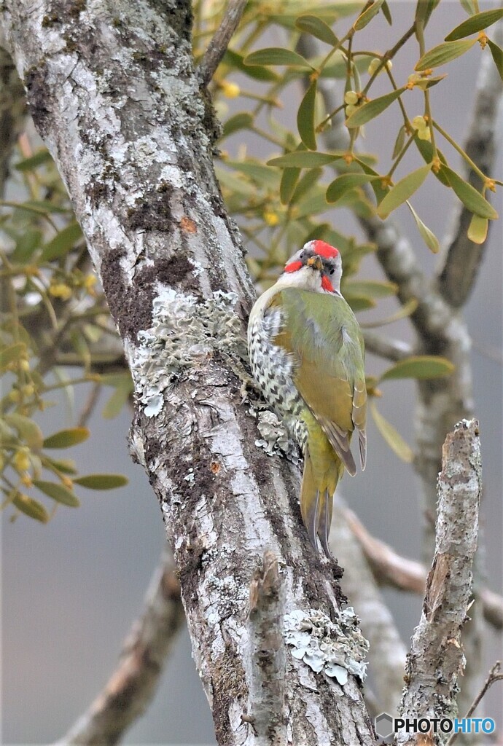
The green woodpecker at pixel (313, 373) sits 103.0 cm from the camera.
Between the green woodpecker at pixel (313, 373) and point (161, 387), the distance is 22.0 cm.
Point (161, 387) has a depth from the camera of 84.2 cm.
